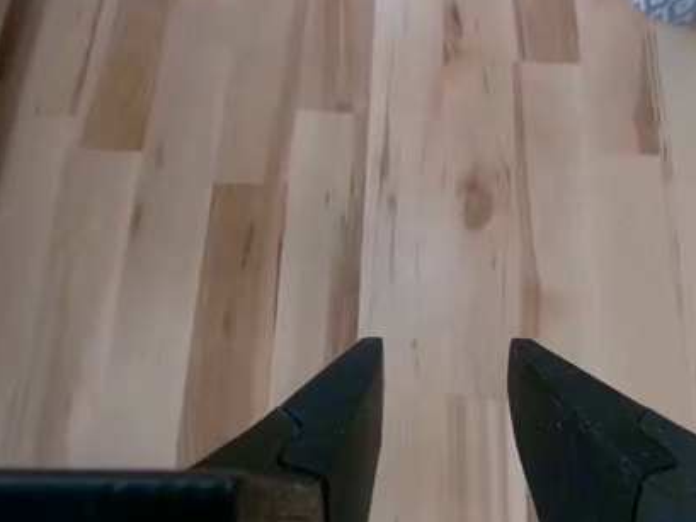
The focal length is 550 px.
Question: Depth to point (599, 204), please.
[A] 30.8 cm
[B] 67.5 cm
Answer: A

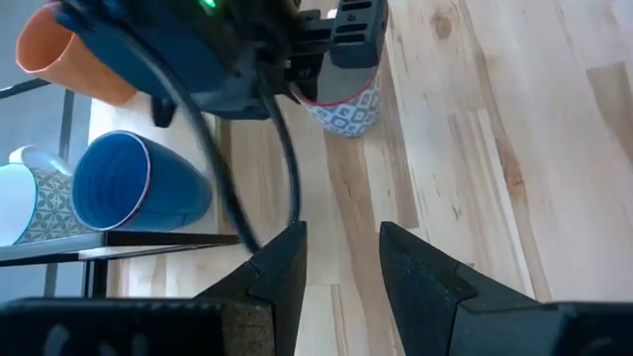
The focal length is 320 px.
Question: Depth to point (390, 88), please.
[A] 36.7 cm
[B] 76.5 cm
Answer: A

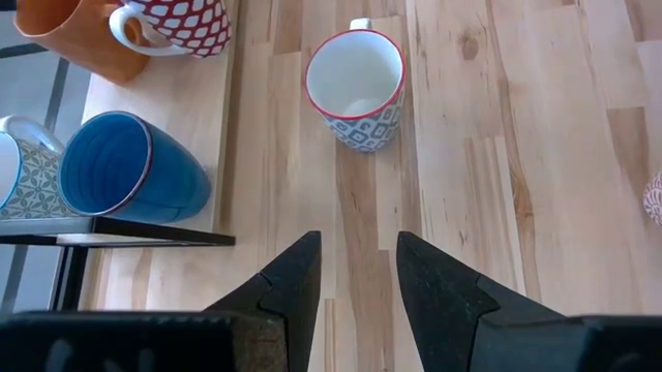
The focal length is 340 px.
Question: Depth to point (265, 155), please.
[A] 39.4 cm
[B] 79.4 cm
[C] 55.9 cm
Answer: A

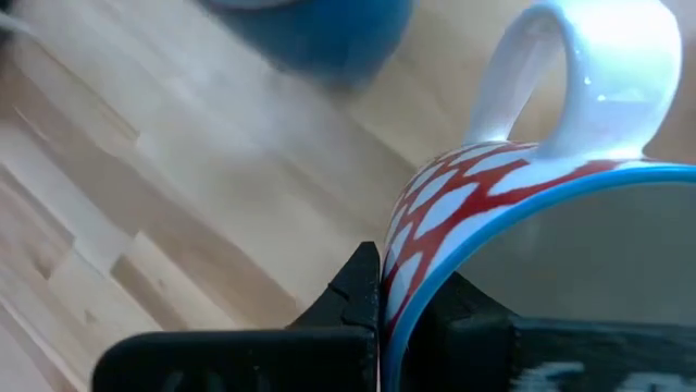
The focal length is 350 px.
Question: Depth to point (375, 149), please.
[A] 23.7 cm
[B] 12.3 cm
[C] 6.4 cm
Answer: A

